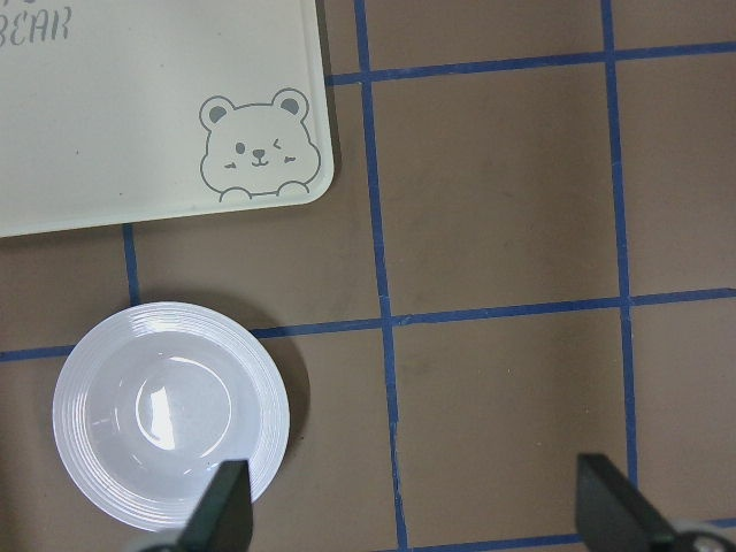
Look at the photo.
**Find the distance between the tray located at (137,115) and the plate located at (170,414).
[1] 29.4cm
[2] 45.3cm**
[1] 29.4cm

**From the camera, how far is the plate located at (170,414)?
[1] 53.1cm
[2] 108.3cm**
[1] 53.1cm

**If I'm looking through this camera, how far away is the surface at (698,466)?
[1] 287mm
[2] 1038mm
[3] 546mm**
[3] 546mm

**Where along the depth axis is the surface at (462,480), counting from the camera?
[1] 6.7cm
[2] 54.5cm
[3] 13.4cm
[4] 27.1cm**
[2] 54.5cm

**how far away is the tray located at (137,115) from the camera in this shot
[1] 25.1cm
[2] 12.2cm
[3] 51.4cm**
[3] 51.4cm

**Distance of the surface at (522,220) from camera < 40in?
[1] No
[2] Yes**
[2] Yes

